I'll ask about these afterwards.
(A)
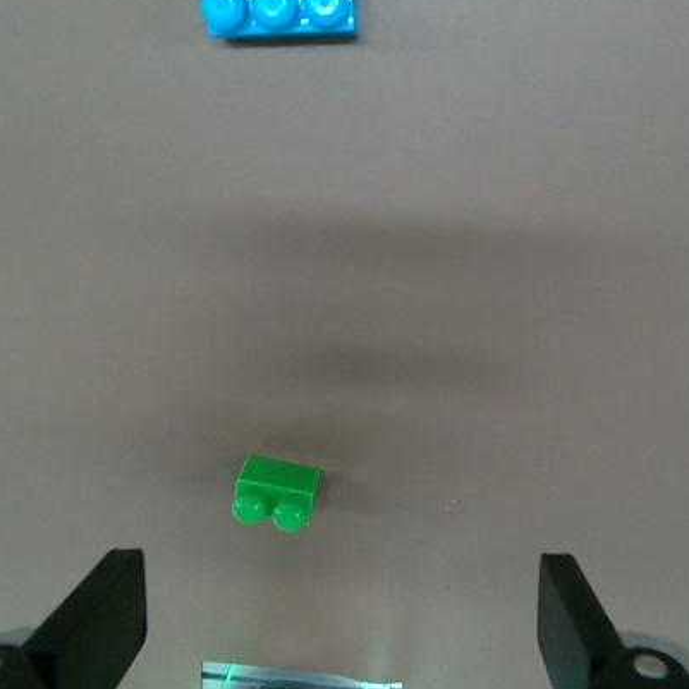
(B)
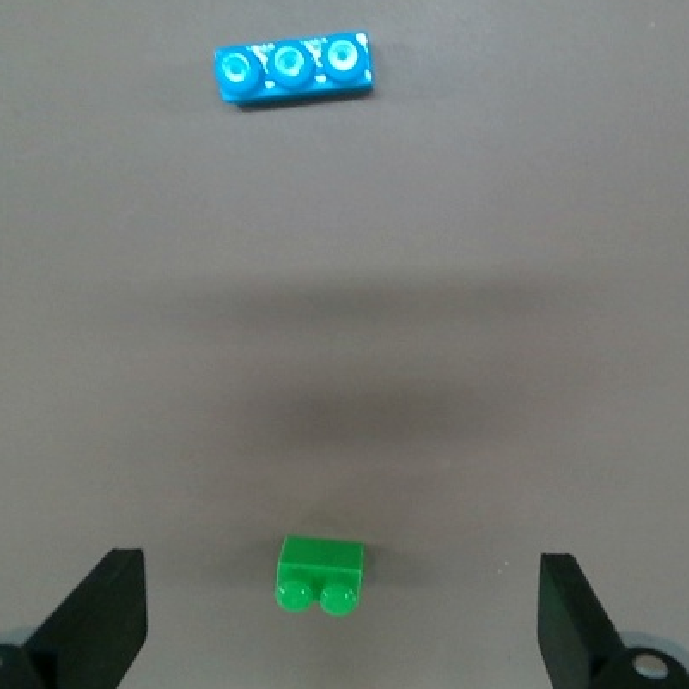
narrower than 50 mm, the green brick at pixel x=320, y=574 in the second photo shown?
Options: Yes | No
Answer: No
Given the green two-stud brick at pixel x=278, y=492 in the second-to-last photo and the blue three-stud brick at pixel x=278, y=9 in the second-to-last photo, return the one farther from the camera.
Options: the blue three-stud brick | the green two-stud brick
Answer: the green two-stud brick
